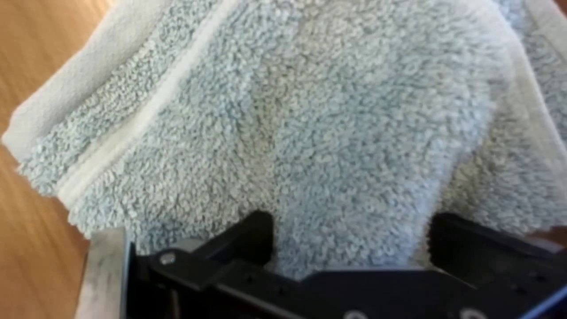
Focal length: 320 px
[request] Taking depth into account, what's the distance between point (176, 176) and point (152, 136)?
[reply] 0.02 m.
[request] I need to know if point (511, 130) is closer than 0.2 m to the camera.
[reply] Yes.
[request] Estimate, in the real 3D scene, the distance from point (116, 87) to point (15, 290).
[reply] 0.11 m.
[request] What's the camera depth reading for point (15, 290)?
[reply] 0.16 m.
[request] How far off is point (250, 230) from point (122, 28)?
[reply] 0.10 m.
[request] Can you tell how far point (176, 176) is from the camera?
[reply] 0.14 m.
